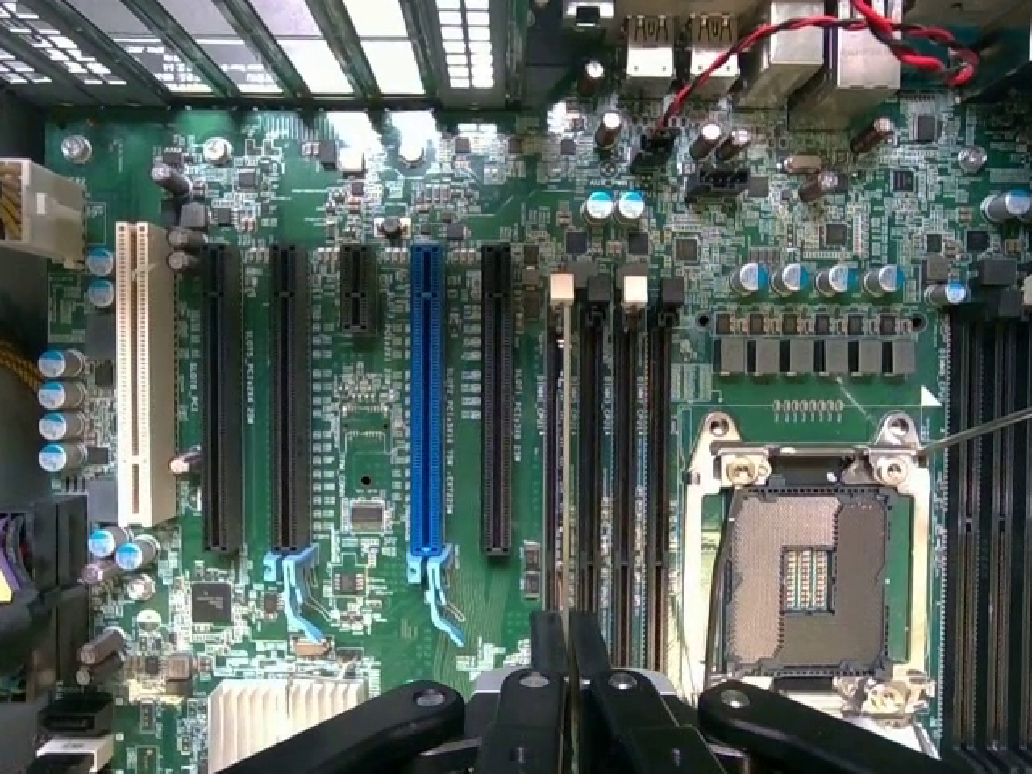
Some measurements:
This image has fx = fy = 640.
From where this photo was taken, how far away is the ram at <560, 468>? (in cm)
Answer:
Approximately 19.3 cm
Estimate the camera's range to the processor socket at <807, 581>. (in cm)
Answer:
Approximately 19.4 cm
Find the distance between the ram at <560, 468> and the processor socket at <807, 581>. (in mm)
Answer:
Approximately 84 mm
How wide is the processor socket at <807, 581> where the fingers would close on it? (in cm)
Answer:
Approximately 4.9 cm
